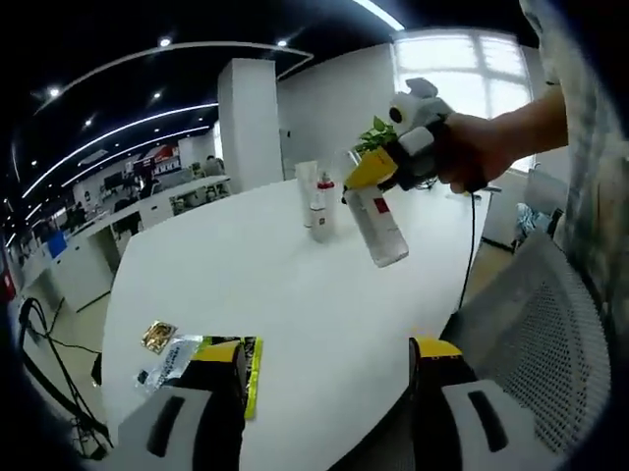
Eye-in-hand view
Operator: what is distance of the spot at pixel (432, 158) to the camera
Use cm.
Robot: 18.3 cm.
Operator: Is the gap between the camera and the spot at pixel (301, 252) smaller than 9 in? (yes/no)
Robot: No.
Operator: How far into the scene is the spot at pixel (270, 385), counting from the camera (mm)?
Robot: 179 mm.
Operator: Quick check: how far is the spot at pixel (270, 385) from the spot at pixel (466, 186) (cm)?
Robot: 33.5 cm.
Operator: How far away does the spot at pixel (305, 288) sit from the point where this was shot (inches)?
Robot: 12.7 in.
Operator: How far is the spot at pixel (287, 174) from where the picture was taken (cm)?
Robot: 366.3 cm.
